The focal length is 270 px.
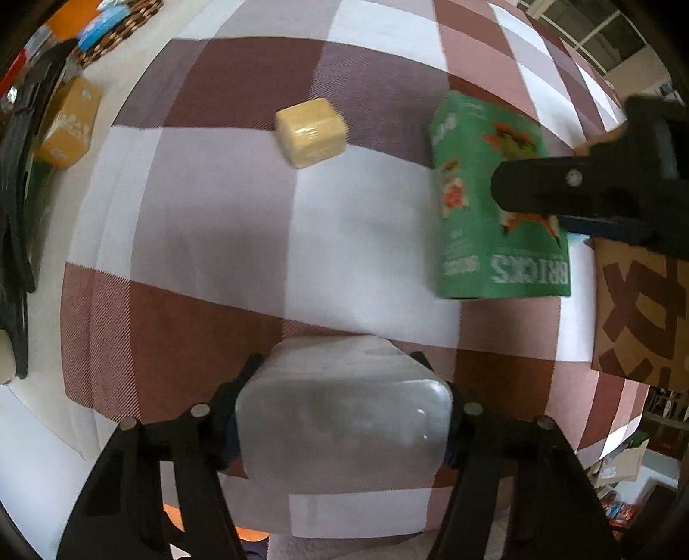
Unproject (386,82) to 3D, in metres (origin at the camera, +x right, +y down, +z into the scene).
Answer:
(0.036, -0.154, 0.151)

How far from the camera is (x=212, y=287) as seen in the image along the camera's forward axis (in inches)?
5.50

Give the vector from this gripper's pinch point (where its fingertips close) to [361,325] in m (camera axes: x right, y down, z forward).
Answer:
(0.013, -0.014, 0.017)

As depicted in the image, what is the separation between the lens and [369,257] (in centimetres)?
14.8

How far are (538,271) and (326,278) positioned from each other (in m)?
0.12

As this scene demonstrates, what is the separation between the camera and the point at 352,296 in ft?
0.48

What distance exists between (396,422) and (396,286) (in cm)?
8.9

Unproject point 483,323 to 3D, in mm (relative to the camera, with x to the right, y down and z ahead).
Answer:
(95, 22, 155)

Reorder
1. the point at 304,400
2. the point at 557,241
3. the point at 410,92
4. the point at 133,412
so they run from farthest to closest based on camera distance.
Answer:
1. the point at 410,92
2. the point at 133,412
3. the point at 557,241
4. the point at 304,400

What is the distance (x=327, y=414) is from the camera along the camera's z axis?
0.07 m

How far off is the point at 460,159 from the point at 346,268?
0.09 metres

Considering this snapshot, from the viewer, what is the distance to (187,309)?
5.43 inches

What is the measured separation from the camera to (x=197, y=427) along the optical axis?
69 mm

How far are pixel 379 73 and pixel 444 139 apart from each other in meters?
0.09

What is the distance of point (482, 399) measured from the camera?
0.505ft

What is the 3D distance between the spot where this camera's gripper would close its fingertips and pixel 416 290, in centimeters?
6.0

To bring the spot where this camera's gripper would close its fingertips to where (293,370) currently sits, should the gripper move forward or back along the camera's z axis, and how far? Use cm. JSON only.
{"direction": "back", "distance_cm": 5.0}

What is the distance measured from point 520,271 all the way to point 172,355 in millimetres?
198

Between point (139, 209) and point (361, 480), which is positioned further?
point (139, 209)

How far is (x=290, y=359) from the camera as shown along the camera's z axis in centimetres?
9.4

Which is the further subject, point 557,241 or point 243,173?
point 243,173

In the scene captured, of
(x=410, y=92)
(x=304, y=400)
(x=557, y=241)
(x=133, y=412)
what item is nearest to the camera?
(x=304, y=400)

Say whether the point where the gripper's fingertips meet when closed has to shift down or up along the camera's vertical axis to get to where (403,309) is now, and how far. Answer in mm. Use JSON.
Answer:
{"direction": "up", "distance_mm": 24}

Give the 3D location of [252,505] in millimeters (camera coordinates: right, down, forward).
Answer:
(-64, 159, 139)

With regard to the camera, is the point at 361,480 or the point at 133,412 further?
the point at 133,412

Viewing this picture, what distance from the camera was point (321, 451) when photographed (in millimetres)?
72

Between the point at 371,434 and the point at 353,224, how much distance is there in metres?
0.11
